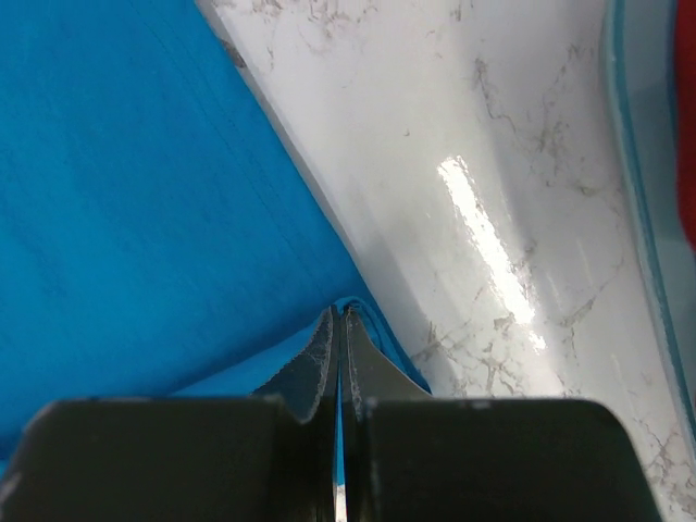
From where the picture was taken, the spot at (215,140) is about 16.8 cm away.
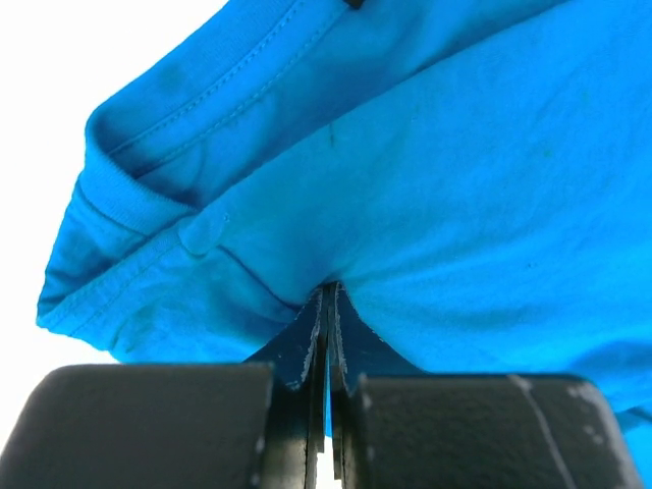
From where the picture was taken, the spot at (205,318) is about 14.2 cm away.
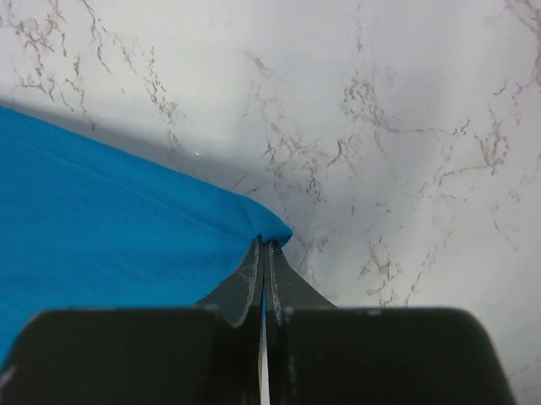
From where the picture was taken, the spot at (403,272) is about 17.5 cm away.
